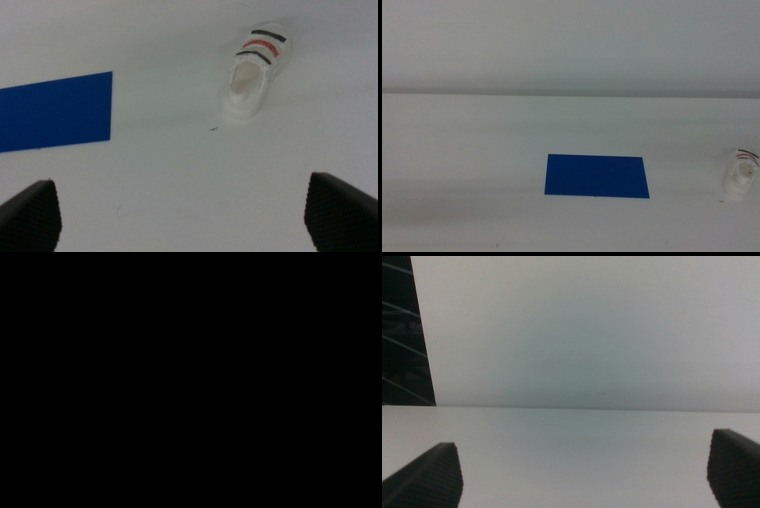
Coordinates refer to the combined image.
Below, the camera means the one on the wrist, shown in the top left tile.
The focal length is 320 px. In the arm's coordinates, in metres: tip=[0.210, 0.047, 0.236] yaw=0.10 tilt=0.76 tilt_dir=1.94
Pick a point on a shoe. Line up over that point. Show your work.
Shoe: pixel (254, 73)
Spot straight below the gripper: (234, 235)
Gap right in the picture ≈ 0.037 m
Gap up in the picture ≈ 0.175 m
Picture right, in the arm's axes = (cos(yaw), sin(yaw)) = (cos(0.10), sin(0.10)) = (0.995, 0.100)
Picture up, in the arm's axes = (-sin(yaw), cos(yaw)) = (-0.100, 0.995)
Move = gap right × picture right + gap up × picture up = 0.037 × (0.995, 0.100) + 0.175 × (-0.100, 0.995) = (0.019, 0.178) m
Target = tip + move = (0.210, 0.047) + (0.019, 0.178) = (0.229, 0.225) m
Length of the move = √(0.019² + 0.178²) = 0.179 m
Lined up to begin with (within 0.02 m)? 0.179 ≥ 0.02, so no
